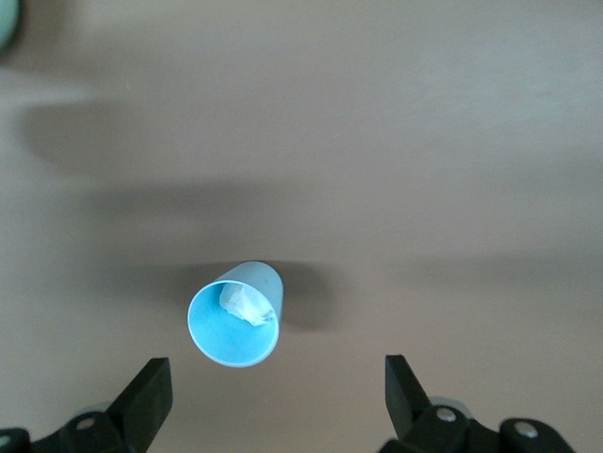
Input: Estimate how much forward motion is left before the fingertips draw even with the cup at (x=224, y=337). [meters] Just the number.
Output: 0.153
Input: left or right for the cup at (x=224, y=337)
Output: left
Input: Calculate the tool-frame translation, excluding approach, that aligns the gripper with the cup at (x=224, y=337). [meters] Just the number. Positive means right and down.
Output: (-0.058, 0.055)
